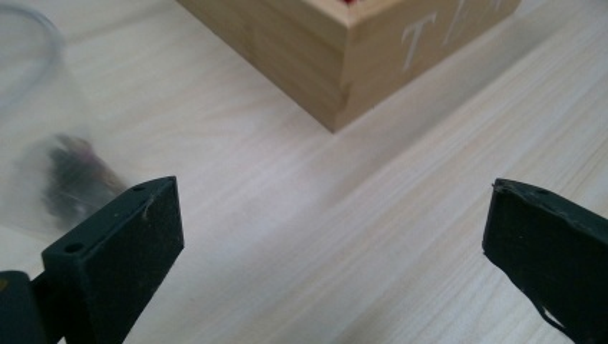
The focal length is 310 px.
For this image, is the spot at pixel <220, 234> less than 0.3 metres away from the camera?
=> Yep
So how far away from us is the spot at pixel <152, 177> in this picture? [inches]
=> 7.2 inches
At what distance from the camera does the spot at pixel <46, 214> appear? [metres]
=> 0.162 metres
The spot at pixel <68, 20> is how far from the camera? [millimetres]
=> 274 millimetres
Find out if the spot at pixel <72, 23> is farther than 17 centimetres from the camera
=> Yep
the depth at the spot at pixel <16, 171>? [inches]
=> 6.3 inches
